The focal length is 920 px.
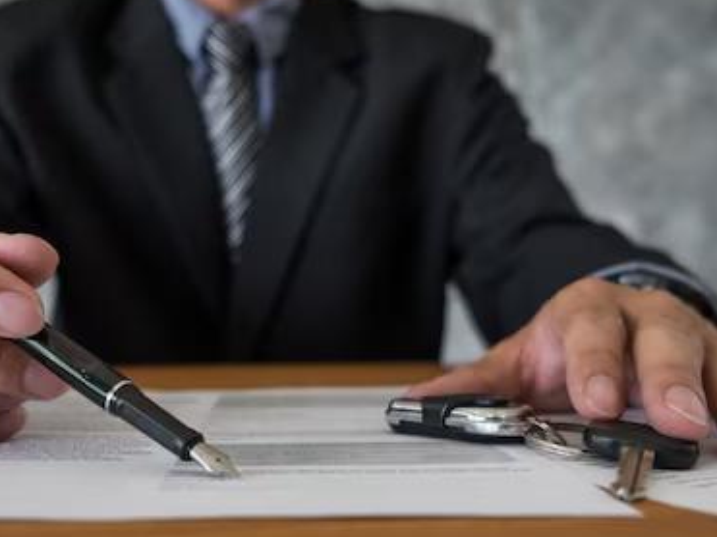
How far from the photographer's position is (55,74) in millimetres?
1137

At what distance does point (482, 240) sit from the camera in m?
1.12

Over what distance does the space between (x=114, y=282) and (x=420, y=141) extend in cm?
43

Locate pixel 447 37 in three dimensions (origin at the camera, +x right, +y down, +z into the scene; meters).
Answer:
(0.12, -0.31, 1.26)

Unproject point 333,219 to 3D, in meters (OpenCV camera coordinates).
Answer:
(-0.03, -0.06, 1.14)

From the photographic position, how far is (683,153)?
248 centimetres

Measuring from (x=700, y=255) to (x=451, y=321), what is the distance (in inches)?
26.8

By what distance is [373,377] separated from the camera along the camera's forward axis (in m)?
0.78

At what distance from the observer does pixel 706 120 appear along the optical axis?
98.2 inches

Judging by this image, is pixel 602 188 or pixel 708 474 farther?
pixel 602 188

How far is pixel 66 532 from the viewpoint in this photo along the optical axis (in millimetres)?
290

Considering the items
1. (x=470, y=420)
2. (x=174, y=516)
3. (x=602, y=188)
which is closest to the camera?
(x=174, y=516)

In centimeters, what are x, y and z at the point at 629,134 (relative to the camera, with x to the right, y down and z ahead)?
(71, -35, 248)

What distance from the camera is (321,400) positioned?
2.05 ft

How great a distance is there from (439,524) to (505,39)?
2.26m

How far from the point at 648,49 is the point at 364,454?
7.58 feet

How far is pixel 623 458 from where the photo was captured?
38cm

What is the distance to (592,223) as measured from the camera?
96 centimetres

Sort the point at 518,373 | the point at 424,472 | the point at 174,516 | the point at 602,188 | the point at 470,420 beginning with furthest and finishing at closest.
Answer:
the point at 602,188
the point at 518,373
the point at 470,420
the point at 424,472
the point at 174,516

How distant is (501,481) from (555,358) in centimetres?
20

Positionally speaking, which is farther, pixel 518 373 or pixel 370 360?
pixel 370 360

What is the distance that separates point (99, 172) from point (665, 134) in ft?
5.87

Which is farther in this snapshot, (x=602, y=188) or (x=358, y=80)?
(x=602, y=188)
